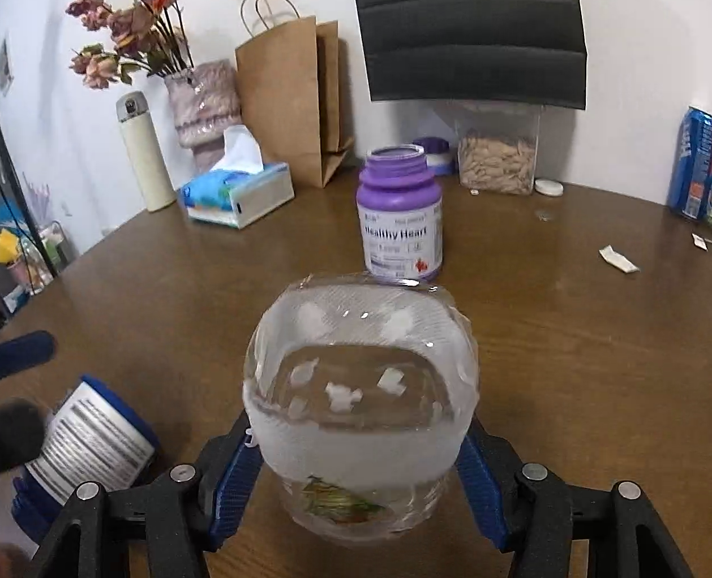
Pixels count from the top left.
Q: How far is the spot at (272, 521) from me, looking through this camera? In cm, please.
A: 13.3 centimeters
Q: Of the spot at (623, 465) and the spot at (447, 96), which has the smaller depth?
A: The spot at (623, 465)
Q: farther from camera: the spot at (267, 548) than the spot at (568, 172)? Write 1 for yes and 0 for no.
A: 0
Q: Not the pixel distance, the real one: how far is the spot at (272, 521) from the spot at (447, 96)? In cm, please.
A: 40.4 centimeters
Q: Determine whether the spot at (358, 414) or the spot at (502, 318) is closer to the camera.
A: The spot at (358, 414)
